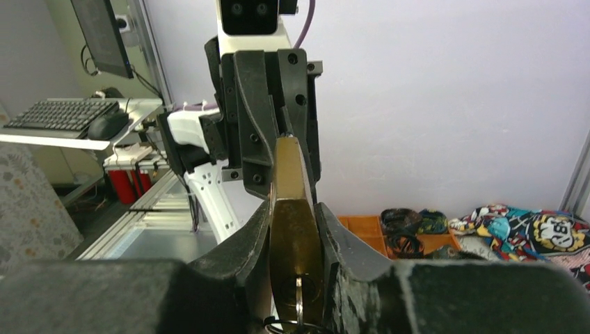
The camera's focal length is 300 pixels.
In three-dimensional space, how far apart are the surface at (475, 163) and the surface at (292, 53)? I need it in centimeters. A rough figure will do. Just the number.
70
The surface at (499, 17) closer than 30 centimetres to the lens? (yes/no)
no
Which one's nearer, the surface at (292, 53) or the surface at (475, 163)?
surface at (292, 53)
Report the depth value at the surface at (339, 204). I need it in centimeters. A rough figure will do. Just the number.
86
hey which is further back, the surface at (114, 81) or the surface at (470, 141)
surface at (114, 81)
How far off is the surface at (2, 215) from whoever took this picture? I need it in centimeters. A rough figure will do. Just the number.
176
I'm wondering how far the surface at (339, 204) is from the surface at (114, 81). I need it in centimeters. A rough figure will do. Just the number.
210
